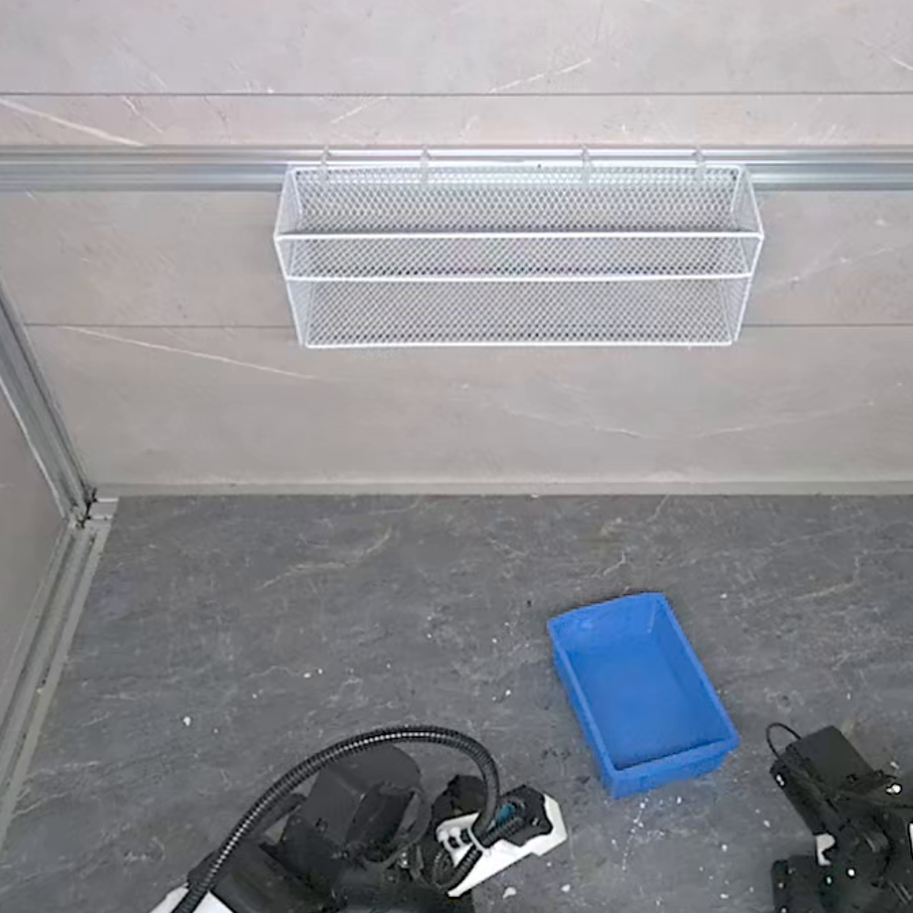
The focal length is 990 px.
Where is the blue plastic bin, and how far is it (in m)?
(650, 711), 1.041 m
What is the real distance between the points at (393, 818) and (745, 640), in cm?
57.1
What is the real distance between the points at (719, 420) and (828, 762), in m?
0.561
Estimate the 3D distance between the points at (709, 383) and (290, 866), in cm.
76.6
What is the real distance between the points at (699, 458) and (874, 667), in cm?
33.5
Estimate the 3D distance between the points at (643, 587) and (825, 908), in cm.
43.8
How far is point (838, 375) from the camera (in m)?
1.144
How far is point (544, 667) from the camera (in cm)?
106.7
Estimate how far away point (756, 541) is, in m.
1.190
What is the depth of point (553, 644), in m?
1.022
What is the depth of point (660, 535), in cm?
119.3
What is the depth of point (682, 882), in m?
0.916
